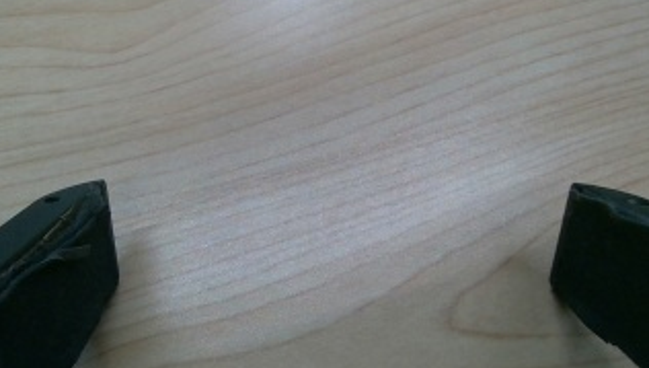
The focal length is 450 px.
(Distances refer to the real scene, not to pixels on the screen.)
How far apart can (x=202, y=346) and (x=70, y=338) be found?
0.03 metres

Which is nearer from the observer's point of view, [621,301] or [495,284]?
[621,301]

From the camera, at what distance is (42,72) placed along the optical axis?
0.370ft

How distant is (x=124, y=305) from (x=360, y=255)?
0.05 meters

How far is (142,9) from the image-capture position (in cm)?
12.4

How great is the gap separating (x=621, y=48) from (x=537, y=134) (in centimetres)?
4.1

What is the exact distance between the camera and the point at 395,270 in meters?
0.10

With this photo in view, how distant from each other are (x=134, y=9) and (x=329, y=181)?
0.254 ft

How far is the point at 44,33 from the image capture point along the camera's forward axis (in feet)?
0.39

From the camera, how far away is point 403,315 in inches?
3.68

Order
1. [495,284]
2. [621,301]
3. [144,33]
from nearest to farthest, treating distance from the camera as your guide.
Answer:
[621,301]
[495,284]
[144,33]

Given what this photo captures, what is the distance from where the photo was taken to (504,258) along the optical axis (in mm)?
101

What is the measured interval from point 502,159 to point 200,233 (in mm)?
74

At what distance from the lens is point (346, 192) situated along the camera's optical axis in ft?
0.34

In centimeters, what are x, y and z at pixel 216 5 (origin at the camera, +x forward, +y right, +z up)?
(12.7, -3.1, 5.2)

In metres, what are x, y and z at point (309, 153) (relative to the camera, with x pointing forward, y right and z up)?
(0.108, -0.004, 0.007)

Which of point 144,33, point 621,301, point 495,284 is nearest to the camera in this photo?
point 621,301

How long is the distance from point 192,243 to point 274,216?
0.063ft

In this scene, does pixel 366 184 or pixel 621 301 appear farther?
pixel 366 184

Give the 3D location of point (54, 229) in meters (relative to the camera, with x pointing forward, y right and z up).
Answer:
(0.061, -0.039, -0.007)

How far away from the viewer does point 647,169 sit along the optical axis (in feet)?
0.37

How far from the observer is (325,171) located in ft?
0.35

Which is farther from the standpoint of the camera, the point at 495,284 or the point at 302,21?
the point at 302,21
